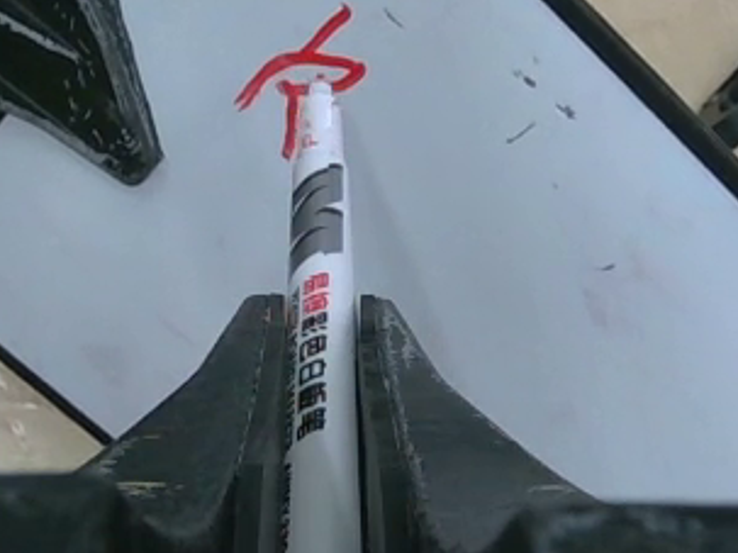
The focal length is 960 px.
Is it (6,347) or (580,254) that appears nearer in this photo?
(580,254)

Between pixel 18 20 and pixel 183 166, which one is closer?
pixel 18 20

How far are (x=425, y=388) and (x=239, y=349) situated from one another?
25 mm

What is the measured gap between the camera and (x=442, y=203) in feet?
0.774

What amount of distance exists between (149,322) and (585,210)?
129mm

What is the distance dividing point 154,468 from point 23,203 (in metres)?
0.205

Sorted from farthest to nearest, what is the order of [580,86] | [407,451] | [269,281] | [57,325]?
[57,325] > [269,281] > [580,86] > [407,451]

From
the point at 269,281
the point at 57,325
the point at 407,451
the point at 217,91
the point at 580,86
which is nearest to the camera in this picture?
the point at 407,451

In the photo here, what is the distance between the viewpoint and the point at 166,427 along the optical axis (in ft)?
0.306

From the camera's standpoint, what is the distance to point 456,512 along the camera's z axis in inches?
2.88

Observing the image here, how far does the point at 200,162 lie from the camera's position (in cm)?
24.6

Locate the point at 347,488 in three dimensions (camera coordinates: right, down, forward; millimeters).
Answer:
(-3, 23, 108)

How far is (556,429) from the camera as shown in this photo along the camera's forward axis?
258 millimetres

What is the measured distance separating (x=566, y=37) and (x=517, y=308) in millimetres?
70

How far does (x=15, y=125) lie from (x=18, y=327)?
0.226 ft

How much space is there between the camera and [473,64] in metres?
0.218

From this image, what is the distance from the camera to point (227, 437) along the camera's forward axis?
0.298ft

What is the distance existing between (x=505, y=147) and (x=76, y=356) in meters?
0.150

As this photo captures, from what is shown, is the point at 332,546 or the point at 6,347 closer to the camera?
the point at 332,546

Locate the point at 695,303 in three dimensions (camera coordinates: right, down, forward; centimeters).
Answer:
(7.8, 0.6, 23.3)

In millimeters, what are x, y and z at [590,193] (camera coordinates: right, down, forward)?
(52, -20, 226)

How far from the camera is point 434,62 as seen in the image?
8.63 inches

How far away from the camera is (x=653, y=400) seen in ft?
0.814
